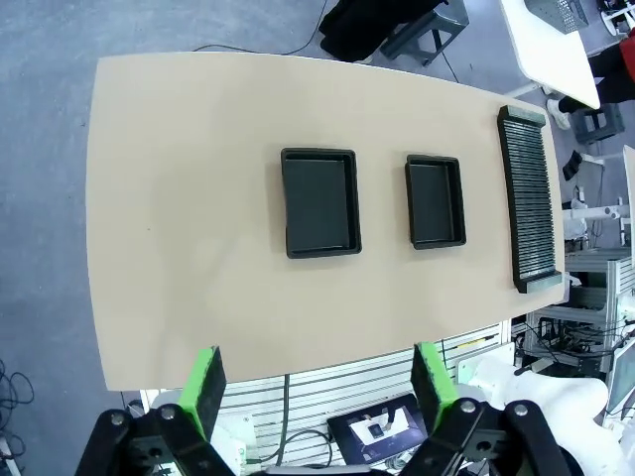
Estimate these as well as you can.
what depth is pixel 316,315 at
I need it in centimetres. Measured from the camera, pixel 316,315 is 64.2 centimetres away.
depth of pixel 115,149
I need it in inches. Along the camera's viewing axis, pixel 115,149 is 20.6 inches out.
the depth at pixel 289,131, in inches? The distance from the camera to pixel 289,131 is 24.7 inches.
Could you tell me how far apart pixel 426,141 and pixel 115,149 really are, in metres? Straight-line distance, pixel 426,141 to pixel 115,149: 0.616 metres.
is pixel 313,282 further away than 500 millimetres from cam yes
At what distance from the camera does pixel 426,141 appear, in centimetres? Pixel 426,141 sits 73.2 centimetres from the camera.
